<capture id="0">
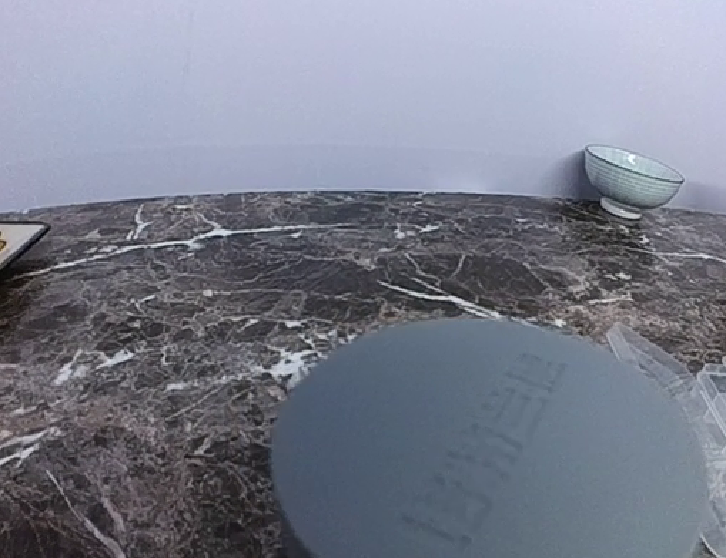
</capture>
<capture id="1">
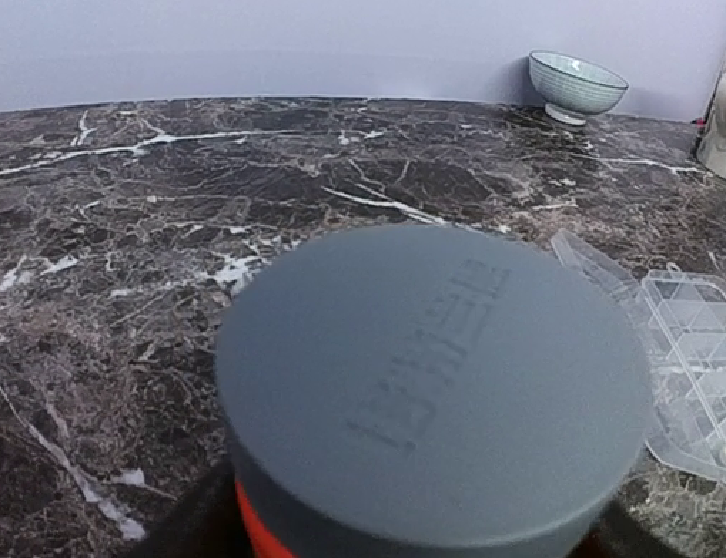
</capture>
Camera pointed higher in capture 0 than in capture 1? Yes.
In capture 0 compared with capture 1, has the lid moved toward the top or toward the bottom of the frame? Toward the bottom.
